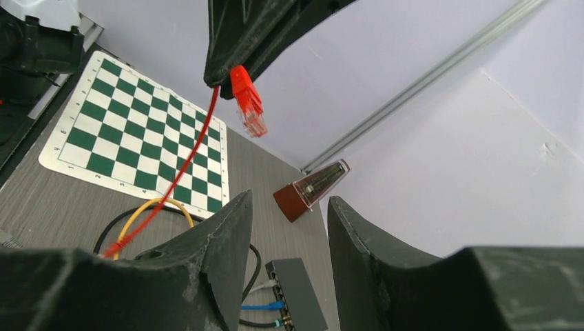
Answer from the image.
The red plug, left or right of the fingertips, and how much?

2.0 cm left.

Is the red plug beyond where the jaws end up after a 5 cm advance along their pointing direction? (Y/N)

N.

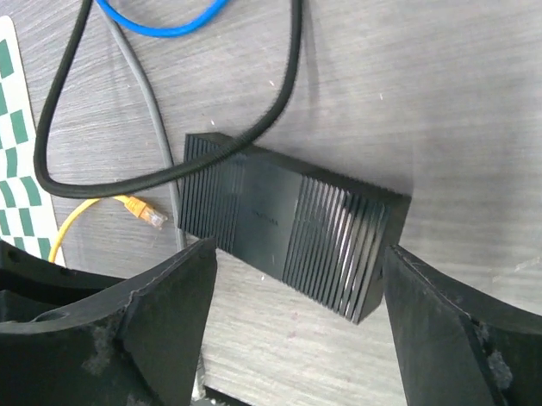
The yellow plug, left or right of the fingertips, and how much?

12.9 cm left.

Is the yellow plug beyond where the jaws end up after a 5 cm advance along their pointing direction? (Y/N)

Y.

